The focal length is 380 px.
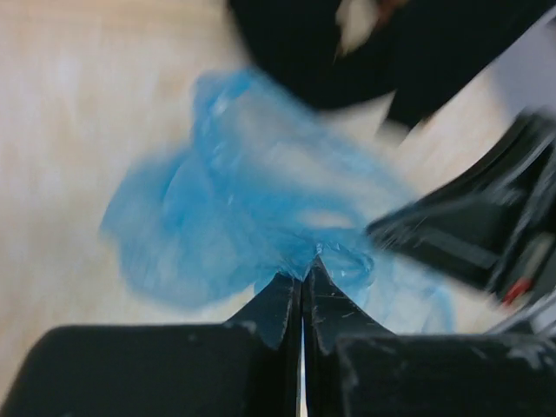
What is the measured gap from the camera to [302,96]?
0.47 meters

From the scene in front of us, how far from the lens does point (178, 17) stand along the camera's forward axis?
46.7 centimetres

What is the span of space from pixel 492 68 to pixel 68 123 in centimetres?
68.0

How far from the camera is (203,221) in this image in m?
0.43

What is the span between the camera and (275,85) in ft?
1.57

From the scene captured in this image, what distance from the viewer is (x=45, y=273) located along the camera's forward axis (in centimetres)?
37.2

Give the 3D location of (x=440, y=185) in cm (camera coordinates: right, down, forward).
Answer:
(24.6, -3.5, 55.3)

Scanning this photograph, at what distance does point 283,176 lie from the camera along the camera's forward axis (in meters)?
0.48

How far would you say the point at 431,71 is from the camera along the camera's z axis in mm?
265

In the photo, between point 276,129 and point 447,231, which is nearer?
point 447,231

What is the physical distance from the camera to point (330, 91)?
17.22 inches

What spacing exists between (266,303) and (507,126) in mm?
698

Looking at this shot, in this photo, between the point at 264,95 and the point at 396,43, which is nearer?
the point at 396,43

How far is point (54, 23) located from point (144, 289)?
30.9 cm

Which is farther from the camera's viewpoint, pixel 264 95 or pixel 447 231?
pixel 264 95

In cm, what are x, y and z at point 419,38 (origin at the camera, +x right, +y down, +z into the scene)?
(10.2, -12.3, 26.4)

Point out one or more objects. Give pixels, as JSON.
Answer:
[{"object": "blue film", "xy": [260, 208]}]

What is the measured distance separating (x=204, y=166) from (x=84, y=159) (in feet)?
0.41
